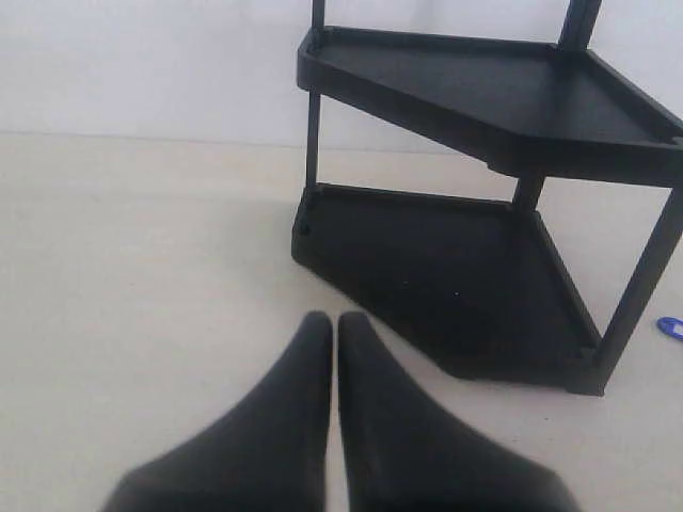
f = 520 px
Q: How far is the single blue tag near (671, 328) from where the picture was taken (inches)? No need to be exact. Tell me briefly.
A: The single blue tag near (671, 328) sits about 16 inches away.
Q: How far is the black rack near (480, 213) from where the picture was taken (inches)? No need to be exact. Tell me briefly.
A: It's about 21 inches away.
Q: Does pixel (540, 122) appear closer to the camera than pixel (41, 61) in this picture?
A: Yep
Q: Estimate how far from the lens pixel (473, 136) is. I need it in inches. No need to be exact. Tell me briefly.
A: Approximately 12 inches.
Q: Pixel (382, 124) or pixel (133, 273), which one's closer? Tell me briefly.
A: Pretty sure it's pixel (133, 273).
